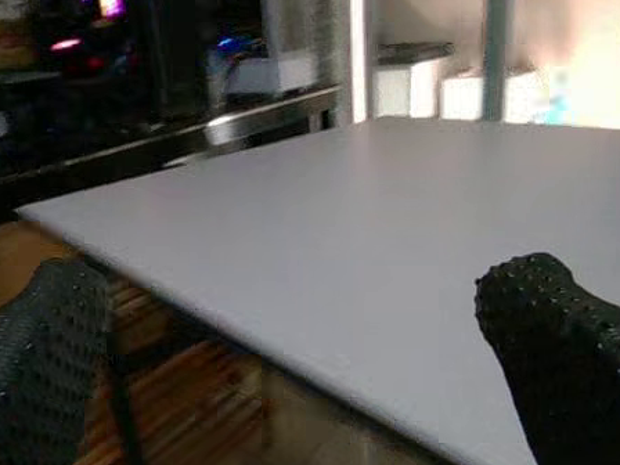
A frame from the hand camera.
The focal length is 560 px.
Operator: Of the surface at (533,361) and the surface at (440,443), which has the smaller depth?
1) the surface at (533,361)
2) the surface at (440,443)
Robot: 1
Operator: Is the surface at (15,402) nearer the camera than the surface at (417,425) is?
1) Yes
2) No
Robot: 1
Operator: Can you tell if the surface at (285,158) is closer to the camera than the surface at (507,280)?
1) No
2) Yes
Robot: 1
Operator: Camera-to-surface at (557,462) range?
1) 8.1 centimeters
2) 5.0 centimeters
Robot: 1
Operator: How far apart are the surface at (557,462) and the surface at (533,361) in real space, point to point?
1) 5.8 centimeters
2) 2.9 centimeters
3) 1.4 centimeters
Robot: 3
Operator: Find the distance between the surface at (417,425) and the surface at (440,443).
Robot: 1.3 centimeters
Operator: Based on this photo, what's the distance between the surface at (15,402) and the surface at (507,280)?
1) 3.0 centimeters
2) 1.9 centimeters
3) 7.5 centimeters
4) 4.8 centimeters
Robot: 3
